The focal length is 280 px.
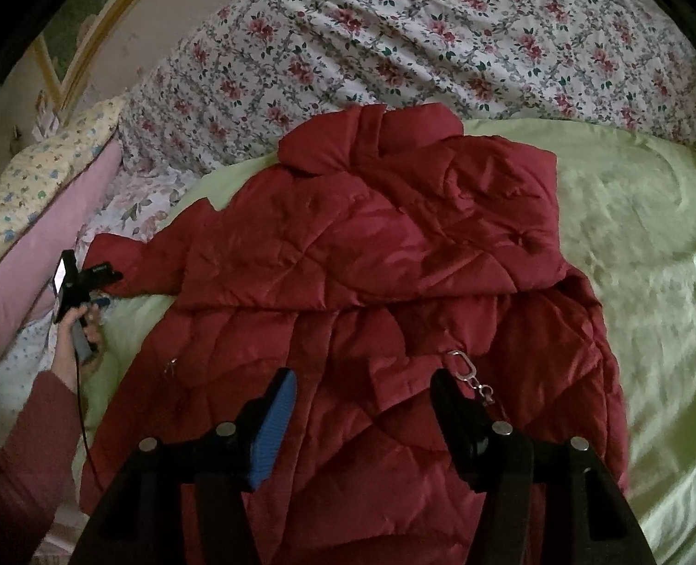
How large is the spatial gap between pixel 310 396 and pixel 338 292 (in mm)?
84

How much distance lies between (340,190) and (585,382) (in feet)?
0.843

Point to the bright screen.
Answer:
[60,275]

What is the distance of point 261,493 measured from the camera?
0.156 meters

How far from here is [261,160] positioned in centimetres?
49.6

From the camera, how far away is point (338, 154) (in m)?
0.359

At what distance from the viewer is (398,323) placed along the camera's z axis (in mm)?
209

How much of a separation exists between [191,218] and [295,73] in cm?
29.7

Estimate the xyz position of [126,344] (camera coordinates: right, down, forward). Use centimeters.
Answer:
(-38.0, 9.9, 36.6)

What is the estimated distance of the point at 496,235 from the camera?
0.204 meters

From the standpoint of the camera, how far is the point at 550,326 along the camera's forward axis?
0.491 feet

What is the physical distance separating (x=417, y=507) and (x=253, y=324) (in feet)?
0.672

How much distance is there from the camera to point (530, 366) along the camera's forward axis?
0.460 feet

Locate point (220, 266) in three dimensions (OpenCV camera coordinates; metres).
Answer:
(-0.145, -0.020, 0.298)

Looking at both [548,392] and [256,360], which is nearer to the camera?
[548,392]

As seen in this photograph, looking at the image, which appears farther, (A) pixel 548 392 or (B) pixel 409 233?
(B) pixel 409 233

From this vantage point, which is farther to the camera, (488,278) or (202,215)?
(202,215)

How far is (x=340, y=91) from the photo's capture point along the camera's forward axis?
394 mm
